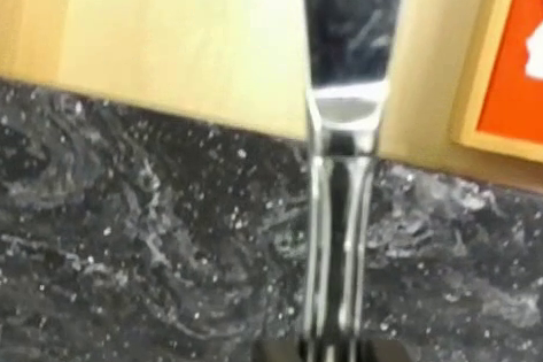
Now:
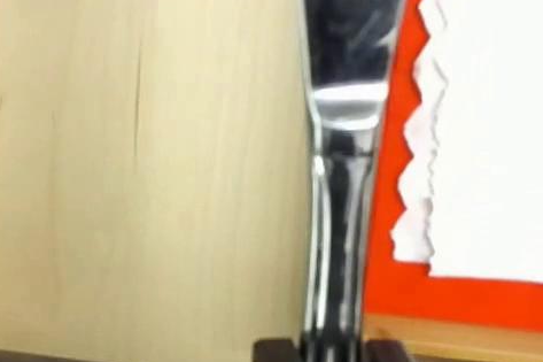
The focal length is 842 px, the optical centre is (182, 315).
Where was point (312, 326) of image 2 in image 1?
on the gripper
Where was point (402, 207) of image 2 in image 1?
out of view
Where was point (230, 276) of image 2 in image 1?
hidden
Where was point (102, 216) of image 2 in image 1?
[199, 3]
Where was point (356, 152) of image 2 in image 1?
moved
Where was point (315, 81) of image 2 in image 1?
moved
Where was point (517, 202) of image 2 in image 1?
out of view
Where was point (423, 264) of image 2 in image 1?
out of view
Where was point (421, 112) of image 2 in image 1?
out of view
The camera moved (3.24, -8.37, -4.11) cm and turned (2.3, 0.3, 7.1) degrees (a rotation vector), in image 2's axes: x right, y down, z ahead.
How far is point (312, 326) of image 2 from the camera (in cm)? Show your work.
In image 1: it moves with the camera, so can't triangulate
Depth ≈ 16.6 cm
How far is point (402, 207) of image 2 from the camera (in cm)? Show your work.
In image 1: out of view, so can't triangulate
Depth ≈ 42.1 cm
